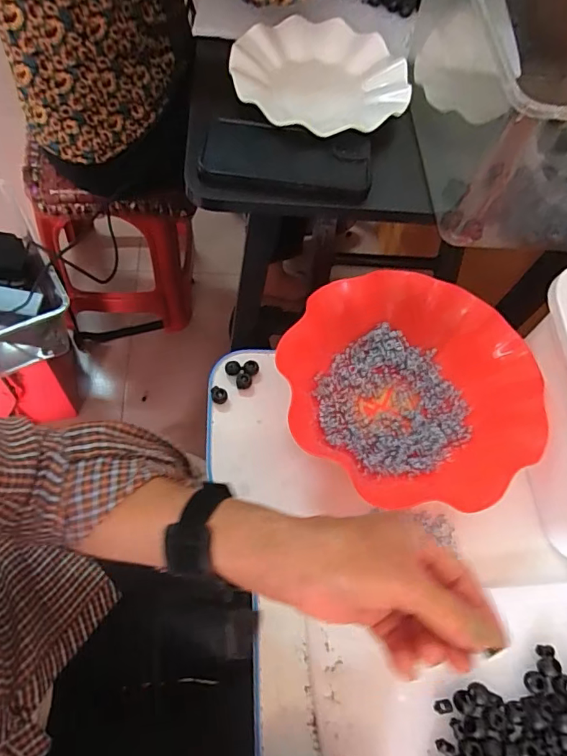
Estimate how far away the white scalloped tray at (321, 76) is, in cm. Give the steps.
Endpoints: (228, 72), (409, 82)
Physical span ≈ 19.3 cm
Span in pixels = √((409 − 228)² + (82 − 72)²) = 181 px
Focal length ≈ 490 px
Distance = focal length × physical span ÷ span in pixels = 490 × 19.3 ÷ 181 = 52.2 cm
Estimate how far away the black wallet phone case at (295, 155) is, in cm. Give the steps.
Endpoints: (201, 151), (370, 169)
Physical span ≈ 16.6 cm
Span in pixels = √((370 − 201)² + (169 − 151)²) = 170 px
Distance = focal length × physical span ÷ span in pixels = 490 × 16.6 ÷ 170 = 47.8 cm
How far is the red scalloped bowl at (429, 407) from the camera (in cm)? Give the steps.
Endpoints: (276, 369), (540, 370)
Physical span ≈ 24.6 cm
Span in pixels = √((540 − 276)² + (370 − 369)²) = 264 px
Distance = focal length × physical span ÷ span in pixels = 490 × 24.6 ÷ 264 = 45.7 cm
